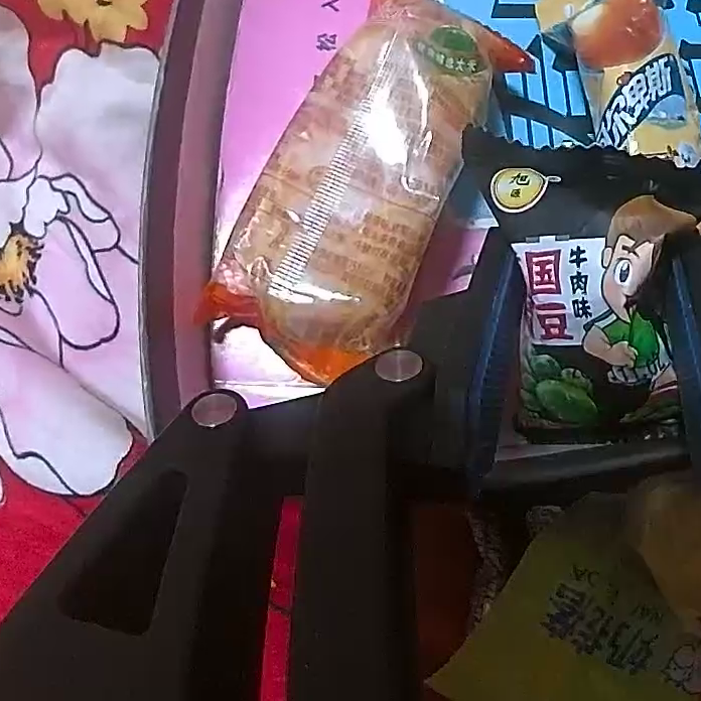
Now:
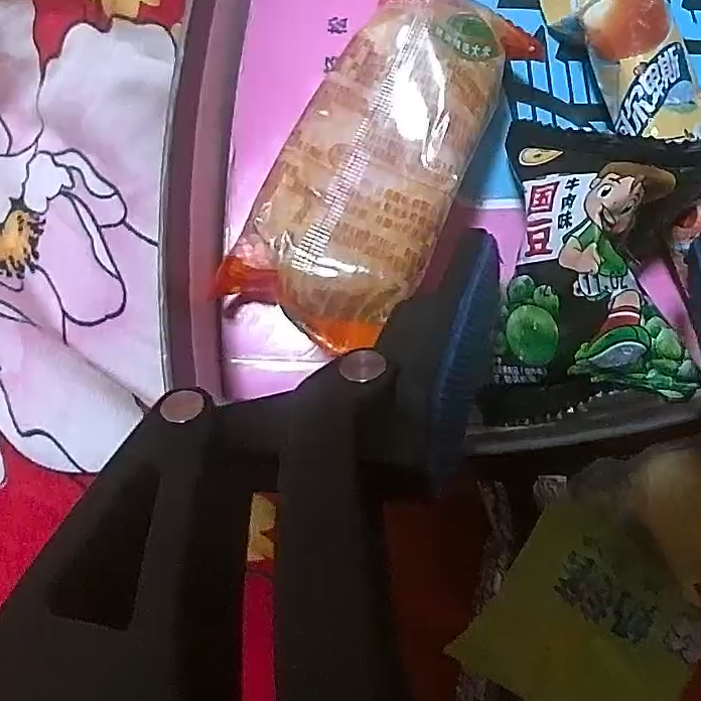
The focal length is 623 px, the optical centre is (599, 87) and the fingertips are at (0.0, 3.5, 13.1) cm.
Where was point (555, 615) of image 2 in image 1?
[545, 647]
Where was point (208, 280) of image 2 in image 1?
[195, 305]
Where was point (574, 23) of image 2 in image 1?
[565, 31]
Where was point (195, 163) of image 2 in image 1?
[180, 186]
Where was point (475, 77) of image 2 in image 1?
[460, 92]
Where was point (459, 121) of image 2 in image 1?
[442, 139]
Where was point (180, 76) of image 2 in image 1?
[161, 98]
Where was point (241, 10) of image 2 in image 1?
[229, 29]
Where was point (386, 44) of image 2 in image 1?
[367, 62]
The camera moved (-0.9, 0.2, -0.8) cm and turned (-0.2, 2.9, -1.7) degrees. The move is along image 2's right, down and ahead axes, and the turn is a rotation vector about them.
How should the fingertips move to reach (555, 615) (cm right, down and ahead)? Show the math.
In image 1: (545, 647)
Lens distortion: too large to triangulate
Estimated depth ≈ 8.6 cm
Right of the camera ≈ -0.8 cm
Down from the camera ≈ 10.0 cm
From the fingertips = (right, down, depth) − fingertips = (-0.8, 10.0, 8.6) − (0.0, 3.5, 13.1) = (-0.8, 6.5, -4.5) cm
Would closing now pinch that exact spot? no
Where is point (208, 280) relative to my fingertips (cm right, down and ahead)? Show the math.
In image 1: (195, 305)
Lens distortion: too large to triangulate
Estimated depth ≈ 11.2 cm
Right of the camera ≈ -8.5 cm
Down from the camera ≈ 4.2 cm
From the fingertips = (right, down, depth) − fingertips = (-8.5, 4.2, 11.2) − (0.0, 3.5, 13.1) = (-8.5, 0.7, -1.9) cm
Would closing now pinch that exact spot? no
